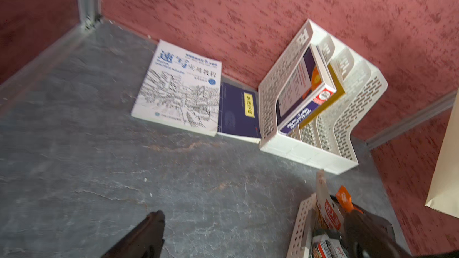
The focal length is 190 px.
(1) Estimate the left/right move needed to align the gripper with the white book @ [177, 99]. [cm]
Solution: Left 19.3 centimetres.
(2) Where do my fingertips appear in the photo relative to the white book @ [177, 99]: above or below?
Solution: Below.
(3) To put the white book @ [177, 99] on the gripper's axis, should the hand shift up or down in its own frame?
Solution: Down.
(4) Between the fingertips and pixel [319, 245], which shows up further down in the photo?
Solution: Pixel [319, 245].
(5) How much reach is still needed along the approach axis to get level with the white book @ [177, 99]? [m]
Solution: 0.376 metres.
